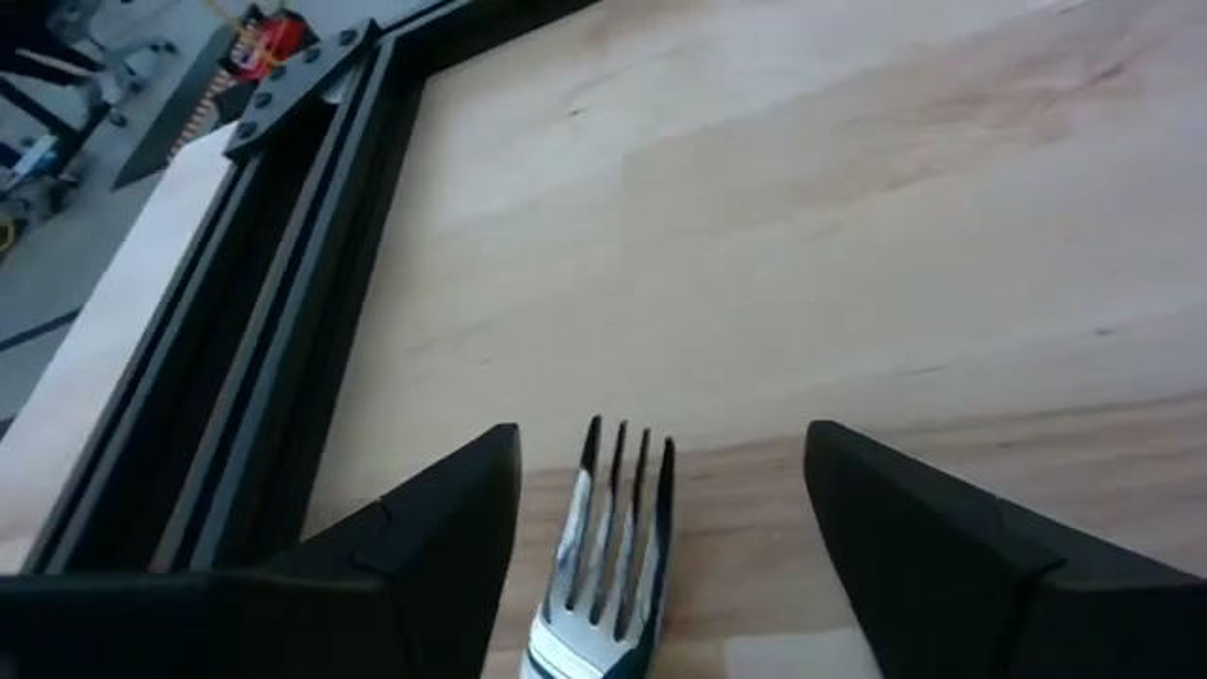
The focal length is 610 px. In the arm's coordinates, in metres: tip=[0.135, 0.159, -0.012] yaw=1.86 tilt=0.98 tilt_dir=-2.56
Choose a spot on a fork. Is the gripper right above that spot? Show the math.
Fork: at (608, 564)
Going straight down, the gripper lands at: (682, 469)
Error right in the picture: about -0.015 m
Error up in the picture: about -0.016 m
Picture right, in the arm's axes = (cos(yaw), sin(yaw)) = (cos(1.86), sin(1.86)) = (-0.285, 0.958)
Picture up, in the arm's axes = (-sin(yaw), cos(yaw)) = (-0.958, -0.285)
Move = error right * picture right + error up * picture up = -0.015 * (-0.285, 0.958) + (-0.016) * (-0.958, -0.285) = (0.020, -0.010) m
New position = tip + move = (0.135, 0.159) + (0.020, -0.010) = (0.155, 0.149) m
Length of the move = sqrt(0.020^2 + (-0.010)^2) = 0.022 m
Lined up (within 0.02 m)? 0.022 >= 0.02, so no
